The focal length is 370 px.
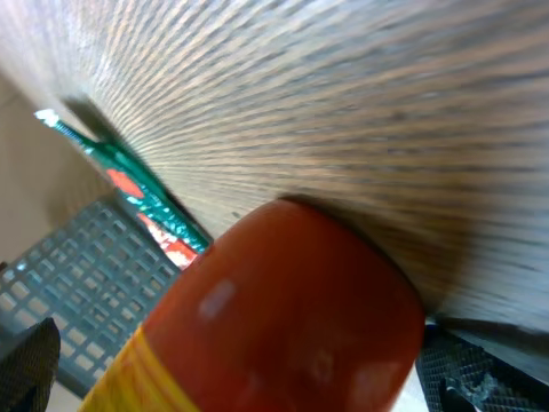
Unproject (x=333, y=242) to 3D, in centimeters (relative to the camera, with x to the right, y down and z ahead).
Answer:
(1.3, 0.8, 8.3)

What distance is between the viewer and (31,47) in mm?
198

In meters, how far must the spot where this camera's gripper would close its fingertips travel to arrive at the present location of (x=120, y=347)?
0.541

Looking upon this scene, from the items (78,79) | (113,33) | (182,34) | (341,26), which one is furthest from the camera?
(78,79)

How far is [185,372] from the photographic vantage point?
0.070 metres

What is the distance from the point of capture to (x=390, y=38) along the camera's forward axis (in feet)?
0.130

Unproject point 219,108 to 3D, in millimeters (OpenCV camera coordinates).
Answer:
(-13, -22, 84)

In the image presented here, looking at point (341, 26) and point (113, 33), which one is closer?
point (341, 26)

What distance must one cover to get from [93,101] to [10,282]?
1.450ft

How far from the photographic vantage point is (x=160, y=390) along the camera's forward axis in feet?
0.229

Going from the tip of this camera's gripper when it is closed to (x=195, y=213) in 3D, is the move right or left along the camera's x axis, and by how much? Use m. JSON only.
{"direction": "left", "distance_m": 0.042}

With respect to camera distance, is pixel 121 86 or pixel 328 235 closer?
pixel 328 235

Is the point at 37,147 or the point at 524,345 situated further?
the point at 37,147

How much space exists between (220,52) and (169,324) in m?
0.055

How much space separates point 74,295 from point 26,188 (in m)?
0.448

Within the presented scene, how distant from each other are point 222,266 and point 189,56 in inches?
1.76

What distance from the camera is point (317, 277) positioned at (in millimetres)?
78

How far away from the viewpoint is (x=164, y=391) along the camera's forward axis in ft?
0.228

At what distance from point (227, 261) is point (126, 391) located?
3.3 centimetres

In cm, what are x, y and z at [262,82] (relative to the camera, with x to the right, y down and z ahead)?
(-0.2, -2.1, 6.3)

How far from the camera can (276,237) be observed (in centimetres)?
8.4

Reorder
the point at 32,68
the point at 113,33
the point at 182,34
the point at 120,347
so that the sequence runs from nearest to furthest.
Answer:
the point at 182,34, the point at 113,33, the point at 32,68, the point at 120,347

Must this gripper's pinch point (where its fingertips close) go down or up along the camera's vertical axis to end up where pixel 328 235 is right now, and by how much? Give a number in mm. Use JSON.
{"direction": "up", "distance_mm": 28}

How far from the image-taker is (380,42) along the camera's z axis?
0.041 meters

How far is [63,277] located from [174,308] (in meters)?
0.525

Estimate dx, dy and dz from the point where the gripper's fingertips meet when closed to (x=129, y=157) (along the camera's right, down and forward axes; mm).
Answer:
(-85, -66, 139)

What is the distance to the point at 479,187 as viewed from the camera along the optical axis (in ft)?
0.158
